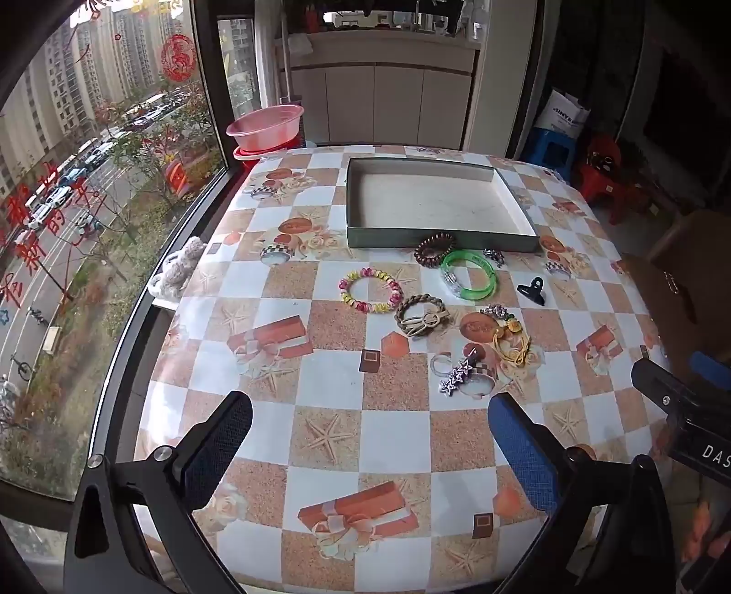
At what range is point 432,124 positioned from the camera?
4.835ft

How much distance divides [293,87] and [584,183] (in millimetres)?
2012

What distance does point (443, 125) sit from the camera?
146.6cm

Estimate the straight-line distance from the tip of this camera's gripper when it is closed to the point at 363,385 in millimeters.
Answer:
152

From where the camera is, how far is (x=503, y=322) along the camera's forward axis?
31.9 cm

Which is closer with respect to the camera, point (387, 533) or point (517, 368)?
point (387, 533)

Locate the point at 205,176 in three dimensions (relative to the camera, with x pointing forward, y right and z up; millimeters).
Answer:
(1119, -815, 682)

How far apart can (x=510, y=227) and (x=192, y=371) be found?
0.512 m

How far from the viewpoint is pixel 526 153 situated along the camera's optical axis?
145.7 cm

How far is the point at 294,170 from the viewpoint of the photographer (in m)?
0.502

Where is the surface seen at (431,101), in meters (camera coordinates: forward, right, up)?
(1.334, 0.385, 1.288)

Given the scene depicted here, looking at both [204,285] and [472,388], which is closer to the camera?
[472,388]

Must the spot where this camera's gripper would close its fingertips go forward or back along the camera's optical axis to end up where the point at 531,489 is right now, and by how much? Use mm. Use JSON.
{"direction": "back", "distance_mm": 65}

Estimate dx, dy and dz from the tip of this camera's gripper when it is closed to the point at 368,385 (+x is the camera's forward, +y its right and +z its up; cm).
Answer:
(14.7, 0.0, -3.9)

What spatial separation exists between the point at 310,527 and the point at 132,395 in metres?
0.894

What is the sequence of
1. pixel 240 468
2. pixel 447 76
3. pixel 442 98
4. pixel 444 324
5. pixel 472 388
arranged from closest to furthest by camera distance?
pixel 240 468 → pixel 472 388 → pixel 444 324 → pixel 447 76 → pixel 442 98

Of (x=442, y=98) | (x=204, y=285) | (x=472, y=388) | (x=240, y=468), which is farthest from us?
(x=442, y=98)

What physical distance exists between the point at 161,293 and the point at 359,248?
30.31 inches

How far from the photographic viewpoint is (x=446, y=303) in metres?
0.335

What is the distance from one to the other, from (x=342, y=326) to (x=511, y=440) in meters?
0.246

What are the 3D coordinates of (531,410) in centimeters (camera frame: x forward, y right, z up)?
(25.6, 17.6, -10.6)

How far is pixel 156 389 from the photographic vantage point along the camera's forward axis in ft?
0.854

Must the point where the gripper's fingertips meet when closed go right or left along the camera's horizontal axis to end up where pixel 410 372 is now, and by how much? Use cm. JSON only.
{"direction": "right", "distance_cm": 4.4}

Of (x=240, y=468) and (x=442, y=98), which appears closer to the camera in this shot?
(x=240, y=468)

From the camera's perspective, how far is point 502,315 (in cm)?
31.8

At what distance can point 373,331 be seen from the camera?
311 millimetres

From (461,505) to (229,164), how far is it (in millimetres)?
1669
